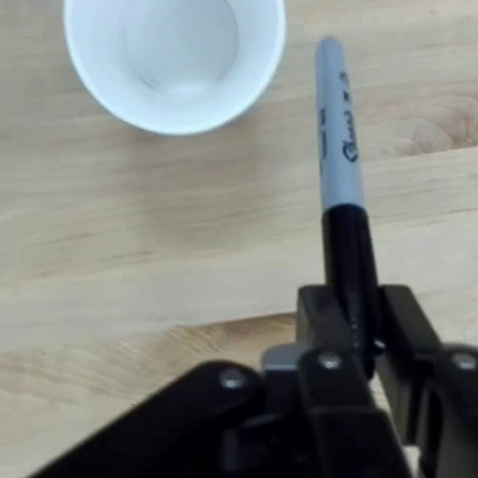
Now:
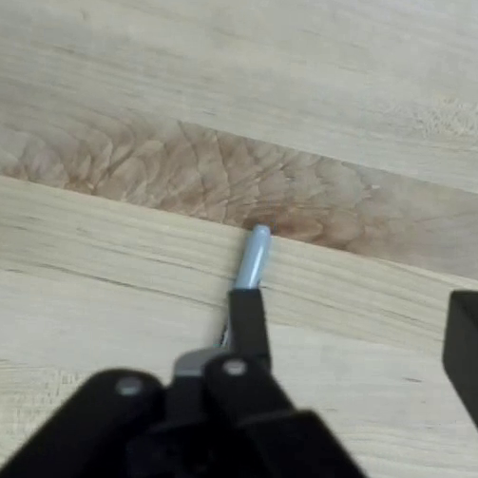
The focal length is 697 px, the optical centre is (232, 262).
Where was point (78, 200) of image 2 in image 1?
[463, 154]
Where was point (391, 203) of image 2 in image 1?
out of view
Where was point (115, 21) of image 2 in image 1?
[456, 8]
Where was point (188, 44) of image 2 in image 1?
out of view
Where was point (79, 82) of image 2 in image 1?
[441, 65]
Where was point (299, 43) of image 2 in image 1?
out of view
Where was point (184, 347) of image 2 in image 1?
out of view
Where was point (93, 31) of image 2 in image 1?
[442, 23]
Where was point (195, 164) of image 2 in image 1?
out of view
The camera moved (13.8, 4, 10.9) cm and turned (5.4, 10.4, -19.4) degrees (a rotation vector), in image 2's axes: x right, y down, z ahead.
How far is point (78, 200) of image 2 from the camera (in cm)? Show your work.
Match in image 1: (463, 154)
Lens distortion: small
With the camera's turn undone = (463, 154) rotated by (-5.4, -10.4, 19.4) degrees = (341, 281)
Disparity in x = 341 - 78 = 263 px
Pixels from centre = 341 - 232 = 109 px
Depth = (focal length · move right - pixels from centre · move ahead) / disparity = (697 · 13.8 - 109 · 10.9) / 263 = (9618.6 - 1188.1) / 263 = 8430.5 / 263 = 32.1 cm
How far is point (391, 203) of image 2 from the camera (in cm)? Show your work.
Match in image 1: out of view, so can't triangulate
Depth by eye ≈ 34.4 cm
